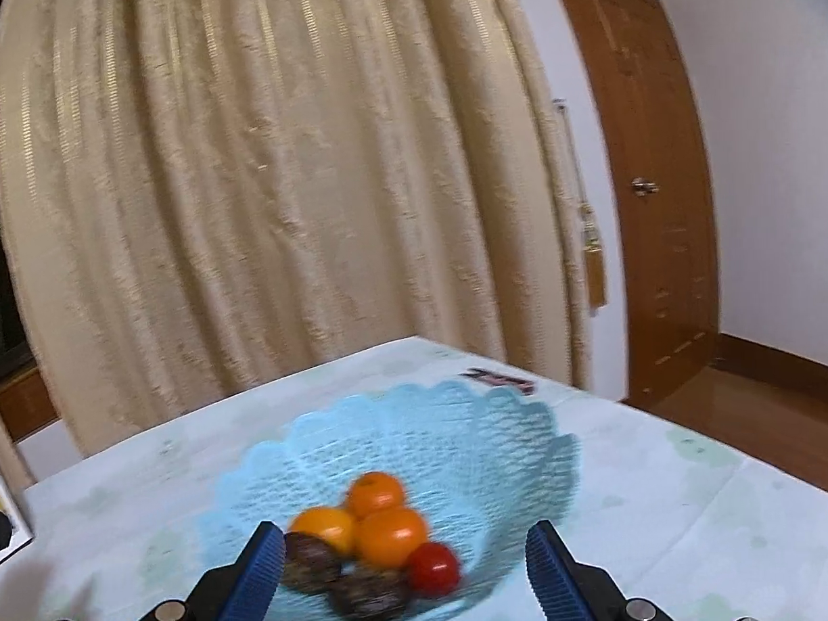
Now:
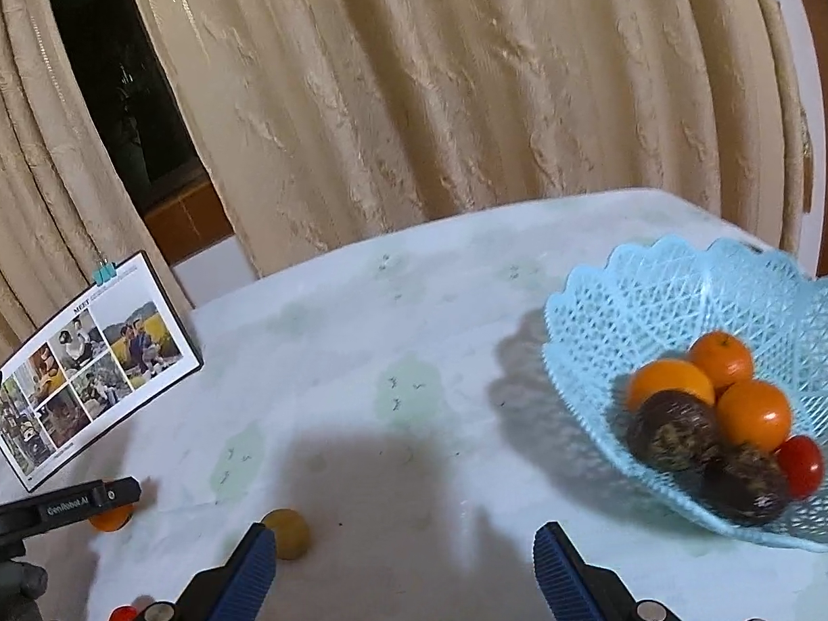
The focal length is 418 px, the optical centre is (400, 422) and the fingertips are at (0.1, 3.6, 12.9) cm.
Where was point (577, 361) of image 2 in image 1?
[249, 521]
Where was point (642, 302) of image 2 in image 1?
[323, 460]
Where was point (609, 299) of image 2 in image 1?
[290, 464]
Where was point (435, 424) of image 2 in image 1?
[172, 582]
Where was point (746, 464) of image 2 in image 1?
[356, 578]
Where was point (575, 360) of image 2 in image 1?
[247, 520]
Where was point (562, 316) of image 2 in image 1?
[236, 488]
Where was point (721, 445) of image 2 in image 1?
[342, 567]
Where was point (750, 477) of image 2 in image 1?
[351, 588]
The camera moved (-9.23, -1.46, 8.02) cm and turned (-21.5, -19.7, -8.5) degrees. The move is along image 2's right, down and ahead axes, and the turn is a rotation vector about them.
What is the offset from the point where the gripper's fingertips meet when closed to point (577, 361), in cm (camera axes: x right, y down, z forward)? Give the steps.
Same point in image 1: (249, 521)
Lens distortion: too large to triangulate
Estimated depth ≈ 18.9 cm
Right of the camera ≈ 8.6 cm
Down from the camera ≈ -2.9 cm
Offset = (right, down, depth) - fingertips = (8.6, -2.9, 18.9) - (0.1, 3.6, 12.9) = (8.5, -6.5, 6.0) cm
Between the fingers? no
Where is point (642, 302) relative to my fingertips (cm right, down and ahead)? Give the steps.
Same point in image 1: (323, 460)
Lens distortion: too large to triangulate
Estimated depth ≈ 21.4 cm
Right of the camera ≈ 14.6 cm
Down from the camera ≈ -7.2 cm
Offset = (right, down, depth) - fingertips = (14.6, -7.2, 21.4) - (0.1, 3.6, 12.9) = (14.5, -10.8, 8.5) cm
Between the fingers? no
